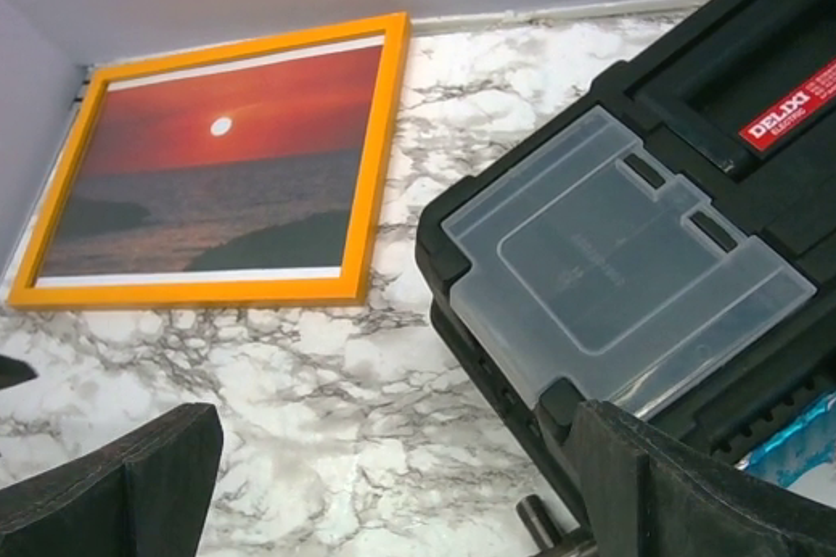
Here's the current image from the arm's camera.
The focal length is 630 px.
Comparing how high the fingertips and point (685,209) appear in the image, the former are lower.
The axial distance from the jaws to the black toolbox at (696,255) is 12 centimetres.
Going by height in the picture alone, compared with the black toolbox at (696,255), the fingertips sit lower.
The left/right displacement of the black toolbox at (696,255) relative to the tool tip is 13 centimetres to the right.
